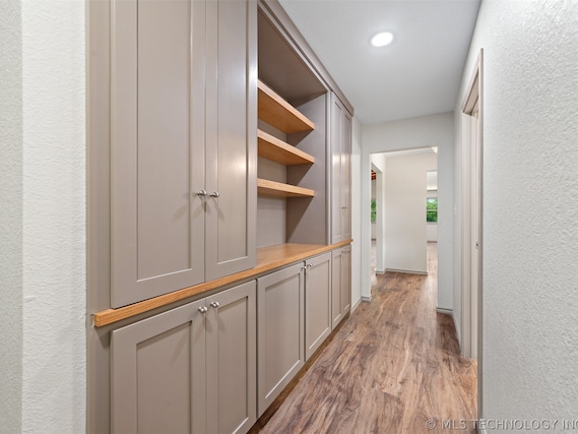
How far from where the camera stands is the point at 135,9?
2.79ft

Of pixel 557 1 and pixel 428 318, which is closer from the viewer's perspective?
pixel 557 1

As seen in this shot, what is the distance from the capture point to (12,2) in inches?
28.1

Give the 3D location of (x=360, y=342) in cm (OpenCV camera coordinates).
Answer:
(67, 116, 243)

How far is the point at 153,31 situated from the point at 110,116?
1.17ft

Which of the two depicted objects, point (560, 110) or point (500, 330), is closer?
point (560, 110)

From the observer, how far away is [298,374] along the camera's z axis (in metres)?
1.93

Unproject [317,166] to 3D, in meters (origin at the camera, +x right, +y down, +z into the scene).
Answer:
(0.27, -0.47, 2.42)

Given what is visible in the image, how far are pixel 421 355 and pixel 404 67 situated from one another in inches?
96.5

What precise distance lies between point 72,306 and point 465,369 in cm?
250

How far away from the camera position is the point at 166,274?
3.12ft

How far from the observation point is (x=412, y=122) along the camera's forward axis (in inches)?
134

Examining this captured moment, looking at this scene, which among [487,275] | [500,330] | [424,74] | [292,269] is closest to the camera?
[500,330]

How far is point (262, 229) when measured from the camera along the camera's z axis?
2.23 metres

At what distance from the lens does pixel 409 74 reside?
234 centimetres

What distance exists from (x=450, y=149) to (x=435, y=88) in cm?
90

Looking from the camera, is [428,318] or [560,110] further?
[428,318]

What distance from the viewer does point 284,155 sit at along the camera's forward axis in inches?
85.5

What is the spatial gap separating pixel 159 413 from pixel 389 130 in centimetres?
368

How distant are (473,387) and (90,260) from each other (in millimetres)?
2330

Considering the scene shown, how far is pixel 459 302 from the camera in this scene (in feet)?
8.00

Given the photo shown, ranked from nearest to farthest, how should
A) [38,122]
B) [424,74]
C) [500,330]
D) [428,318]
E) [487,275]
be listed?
[38,122]
[500,330]
[487,275]
[424,74]
[428,318]

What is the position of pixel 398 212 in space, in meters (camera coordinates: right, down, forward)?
(2.28, -0.09, 5.38)
